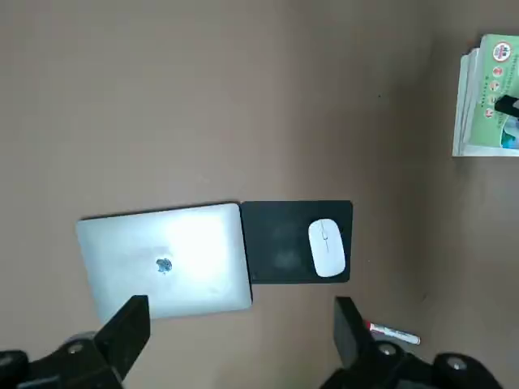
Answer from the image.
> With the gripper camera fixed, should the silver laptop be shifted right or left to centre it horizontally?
right
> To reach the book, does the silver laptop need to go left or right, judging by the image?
right
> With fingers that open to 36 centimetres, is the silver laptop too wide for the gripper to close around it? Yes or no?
no
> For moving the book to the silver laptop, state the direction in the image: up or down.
down
